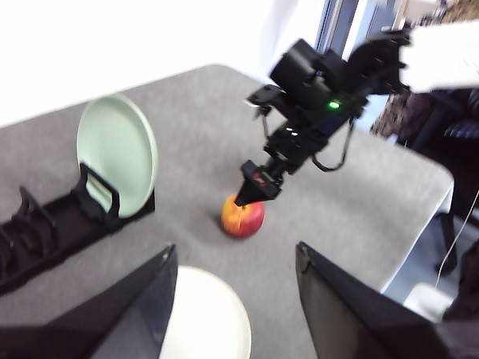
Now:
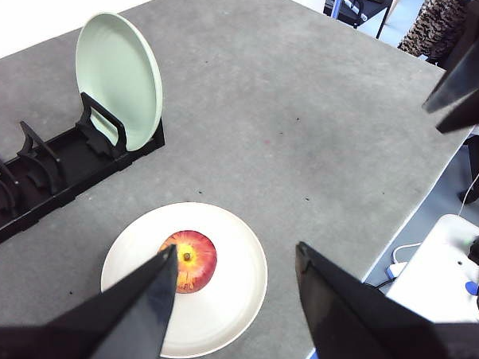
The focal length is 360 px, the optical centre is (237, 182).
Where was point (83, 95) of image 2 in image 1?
[82, 165]
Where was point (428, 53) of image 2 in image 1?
[398, 133]
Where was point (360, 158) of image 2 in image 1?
[337, 228]
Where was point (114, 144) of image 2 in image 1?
[107, 210]
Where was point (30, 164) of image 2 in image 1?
[23, 226]
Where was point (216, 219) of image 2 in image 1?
[202, 284]
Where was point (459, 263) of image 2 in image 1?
hidden
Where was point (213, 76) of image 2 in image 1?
[203, 150]
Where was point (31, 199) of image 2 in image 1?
[22, 260]
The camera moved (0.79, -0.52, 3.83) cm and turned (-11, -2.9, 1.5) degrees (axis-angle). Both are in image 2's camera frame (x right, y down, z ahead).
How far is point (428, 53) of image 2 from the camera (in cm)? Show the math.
In image 1: (398, 133)
Lens distortion: small
Corrected for the turn = (398, 133) rotated by (11, 2.9, -1.5) degrees = (427, 53)
Parallax in x = 427 - 428 = -1 px, too small to triangulate
Depth ≈ 147.9 cm
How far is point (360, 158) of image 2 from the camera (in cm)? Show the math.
In image 1: (337, 228)
Lens distortion: small
Corrected for the turn = (337, 228) rotated by (11, 2.9, -1.5) degrees = (357, 156)
Parallax in x = 357 - 360 = -3 px, too small to triangulate
Depth ≈ 62.0 cm
